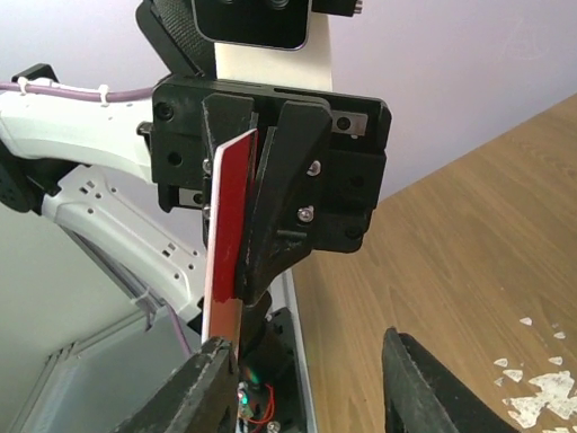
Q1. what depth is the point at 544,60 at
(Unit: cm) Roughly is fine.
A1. About 71 centimeters from the camera.

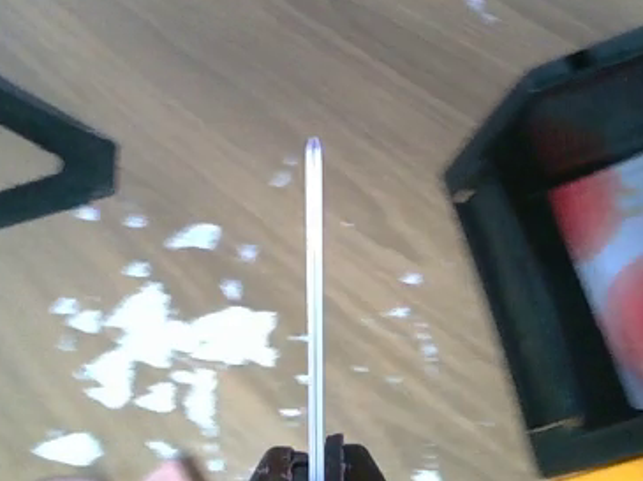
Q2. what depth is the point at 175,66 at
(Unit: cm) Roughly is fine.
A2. About 39 centimeters from the camera.

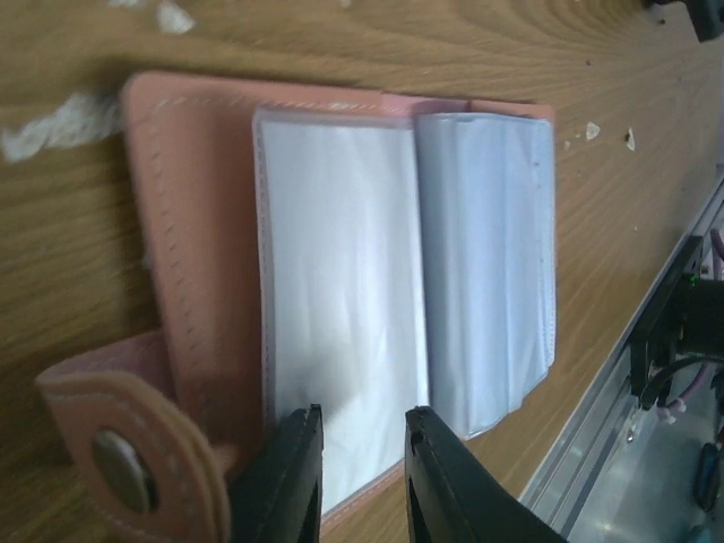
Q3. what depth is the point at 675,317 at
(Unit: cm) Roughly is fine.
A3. About 35 centimeters from the camera.

